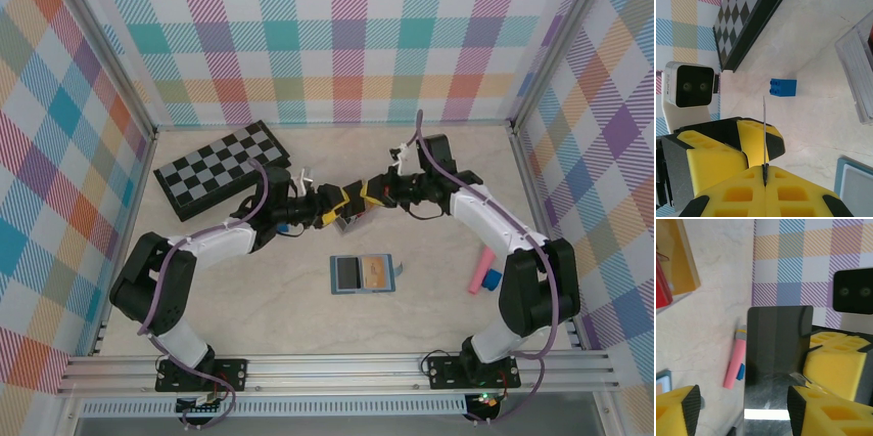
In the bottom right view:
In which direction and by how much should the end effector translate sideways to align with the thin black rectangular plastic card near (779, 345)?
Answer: Right 2.1 cm.
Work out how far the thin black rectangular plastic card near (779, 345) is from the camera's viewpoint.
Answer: Approx. 10.3 cm.
